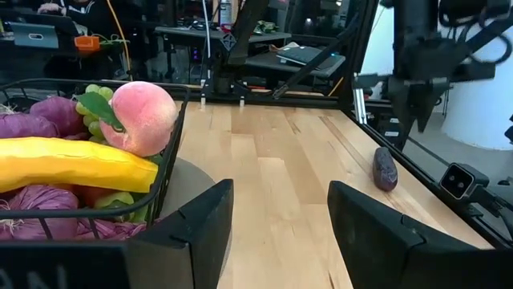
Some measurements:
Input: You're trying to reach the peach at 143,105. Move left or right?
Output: left
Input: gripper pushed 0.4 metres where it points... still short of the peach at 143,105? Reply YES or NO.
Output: NO
